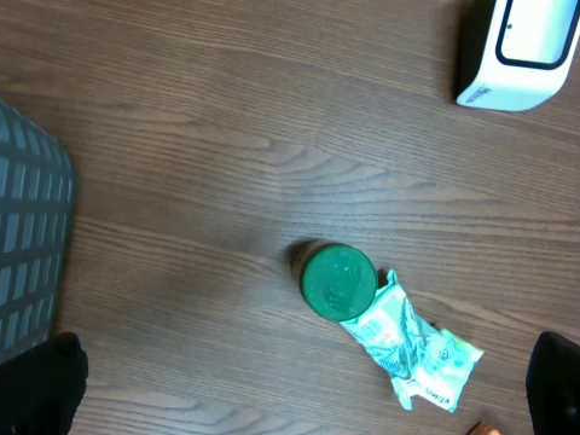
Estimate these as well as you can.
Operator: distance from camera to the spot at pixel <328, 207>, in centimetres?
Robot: ~42.1 centimetres
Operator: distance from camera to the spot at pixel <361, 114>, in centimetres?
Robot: ~42.6 centimetres
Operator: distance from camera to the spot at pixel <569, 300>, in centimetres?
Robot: ~44.6 centimetres
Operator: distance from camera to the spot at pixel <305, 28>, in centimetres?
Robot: ~42.1 centimetres
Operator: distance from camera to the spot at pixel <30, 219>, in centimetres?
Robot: ~28.1 centimetres
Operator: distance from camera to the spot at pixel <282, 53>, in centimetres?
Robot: ~41.9 centimetres
